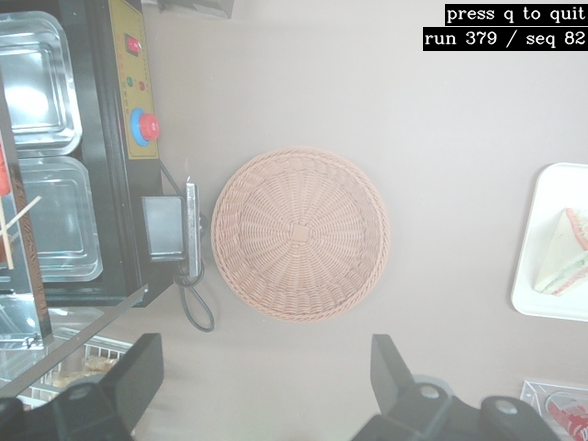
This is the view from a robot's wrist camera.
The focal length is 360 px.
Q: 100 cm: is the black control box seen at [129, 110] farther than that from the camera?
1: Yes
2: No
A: 2
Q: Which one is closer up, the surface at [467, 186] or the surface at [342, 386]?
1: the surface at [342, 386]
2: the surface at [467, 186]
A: 2
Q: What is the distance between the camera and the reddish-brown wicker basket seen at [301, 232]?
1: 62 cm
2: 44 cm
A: 1
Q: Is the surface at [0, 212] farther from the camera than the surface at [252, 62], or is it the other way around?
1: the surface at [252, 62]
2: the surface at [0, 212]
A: 1
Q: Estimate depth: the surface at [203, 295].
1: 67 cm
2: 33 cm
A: 1
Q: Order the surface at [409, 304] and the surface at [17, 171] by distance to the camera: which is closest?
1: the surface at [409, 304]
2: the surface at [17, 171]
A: 2
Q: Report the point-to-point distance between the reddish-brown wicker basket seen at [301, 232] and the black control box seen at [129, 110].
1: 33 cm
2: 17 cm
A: 1
